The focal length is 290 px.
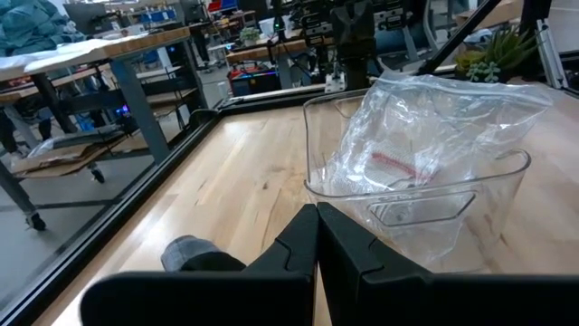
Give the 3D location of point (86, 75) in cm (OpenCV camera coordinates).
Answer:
(-147.4, -64.6, 208.2)

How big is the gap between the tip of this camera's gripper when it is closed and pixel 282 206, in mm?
293

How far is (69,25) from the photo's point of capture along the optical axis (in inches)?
71.10

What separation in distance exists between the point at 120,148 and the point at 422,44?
8.018 feet

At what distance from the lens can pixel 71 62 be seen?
3.841 feet

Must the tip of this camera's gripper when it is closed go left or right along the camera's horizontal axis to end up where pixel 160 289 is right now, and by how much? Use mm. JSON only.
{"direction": "left", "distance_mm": 25}

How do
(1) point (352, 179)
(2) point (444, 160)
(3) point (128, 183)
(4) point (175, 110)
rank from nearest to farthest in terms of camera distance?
(2) point (444, 160) < (1) point (352, 179) < (4) point (175, 110) < (3) point (128, 183)

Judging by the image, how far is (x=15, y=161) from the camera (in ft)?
6.692

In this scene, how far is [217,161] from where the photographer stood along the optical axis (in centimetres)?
56.5

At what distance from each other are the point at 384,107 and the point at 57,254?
2.229 m

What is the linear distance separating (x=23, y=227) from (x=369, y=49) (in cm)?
276.7

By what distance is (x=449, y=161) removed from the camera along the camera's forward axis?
0.889 feet

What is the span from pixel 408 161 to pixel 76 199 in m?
2.867

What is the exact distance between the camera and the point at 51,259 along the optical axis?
177.2 cm

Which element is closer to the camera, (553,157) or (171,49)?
(553,157)

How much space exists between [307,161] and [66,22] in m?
2.101

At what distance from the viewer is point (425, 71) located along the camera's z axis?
673 millimetres

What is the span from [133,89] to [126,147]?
0.593m

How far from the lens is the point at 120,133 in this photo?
205.3cm

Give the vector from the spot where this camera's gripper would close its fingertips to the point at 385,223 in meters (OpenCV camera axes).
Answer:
(0.069, 0.029, 0.137)

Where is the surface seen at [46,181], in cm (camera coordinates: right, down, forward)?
(-241.4, 15.8, 285.5)

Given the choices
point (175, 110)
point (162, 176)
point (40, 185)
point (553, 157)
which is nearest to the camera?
point (553, 157)

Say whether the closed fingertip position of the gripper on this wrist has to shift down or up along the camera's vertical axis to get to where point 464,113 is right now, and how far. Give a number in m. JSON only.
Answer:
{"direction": "up", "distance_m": 0.070}

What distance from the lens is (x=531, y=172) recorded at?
35.9cm

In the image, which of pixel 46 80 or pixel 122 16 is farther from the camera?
pixel 122 16

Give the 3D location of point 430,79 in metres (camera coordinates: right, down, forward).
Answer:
(0.157, -0.097, 0.329)

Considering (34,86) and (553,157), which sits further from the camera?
(34,86)
